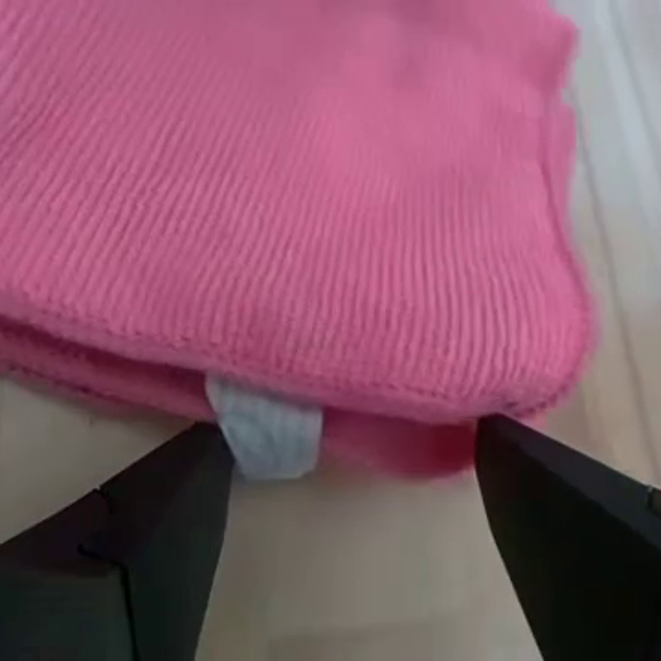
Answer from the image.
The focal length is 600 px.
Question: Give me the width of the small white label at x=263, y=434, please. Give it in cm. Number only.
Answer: 1.9

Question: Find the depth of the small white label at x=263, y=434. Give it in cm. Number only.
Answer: 10.3

